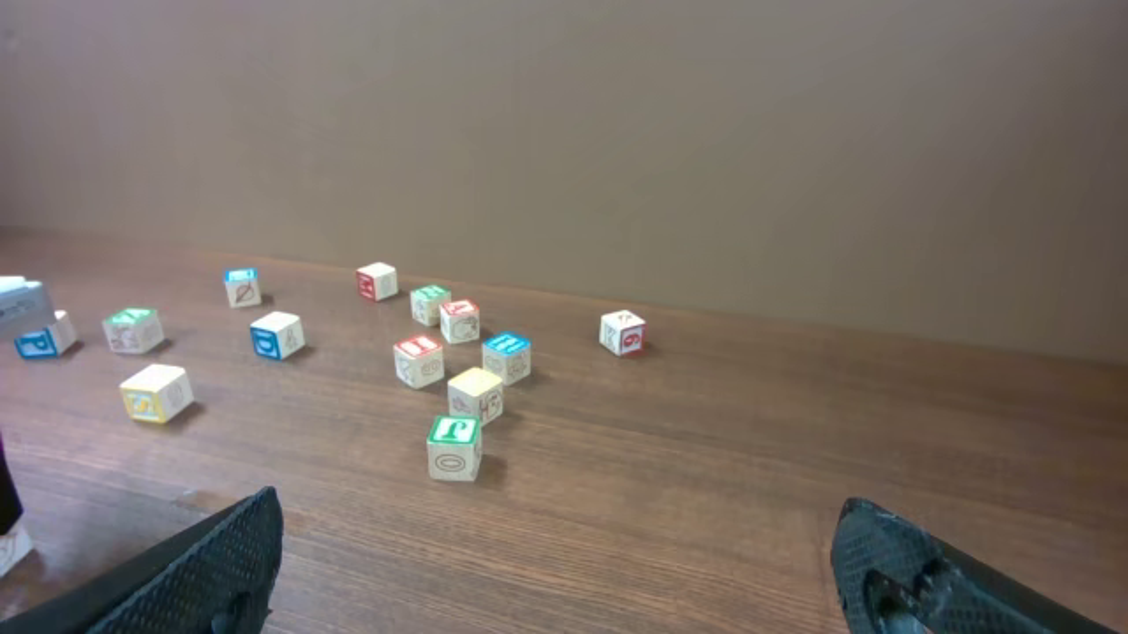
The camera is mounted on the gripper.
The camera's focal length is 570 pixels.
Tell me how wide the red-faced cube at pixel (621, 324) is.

4.0 cm

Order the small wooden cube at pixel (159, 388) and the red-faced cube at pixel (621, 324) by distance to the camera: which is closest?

The small wooden cube

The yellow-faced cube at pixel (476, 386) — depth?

41.6 cm

